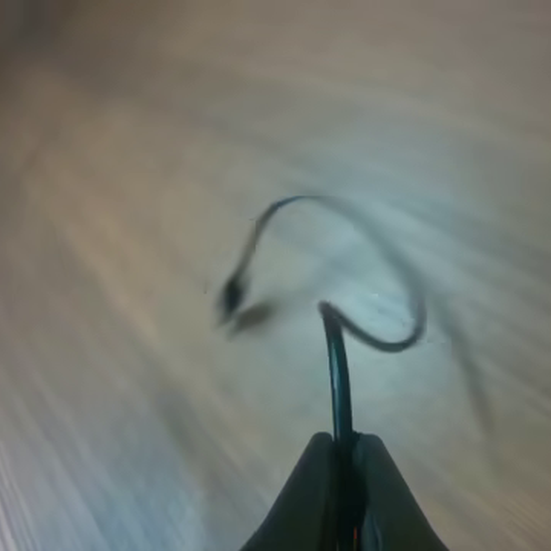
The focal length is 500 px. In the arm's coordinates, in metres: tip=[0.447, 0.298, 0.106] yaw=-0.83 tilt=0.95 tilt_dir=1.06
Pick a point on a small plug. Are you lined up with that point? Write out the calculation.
Small plug: at (236, 294)
Where the gripper would land if lowered straight down: (470, 486)
Gap right in the picture ~ -0.123 m
Gap up in the picture ~ 0.103 m
Picture right, in the arm's axes = (cos(yaw), sin(yaw)) = (cos(-0.83), sin(-0.83)) = (0.675, -0.738)
Picture up, in the arm's axes = (-sin(yaw), cos(yaw)) = (0.738, 0.675)
Move = gap right * picture right + gap up * picture up = -0.123 * (0.675, -0.738) + 0.103 * (0.738, 0.675) = (-0.007, 0.160) m
New position = tip + move = (0.447, 0.298) + (-0.007, 0.160) = (0.440, 0.458) m
Distance to move = sqrt((-0.007)**2 + 0.160**2) = 0.160 m
Lined up (within 0.02 m)? 0.160 >= 0.02, so no
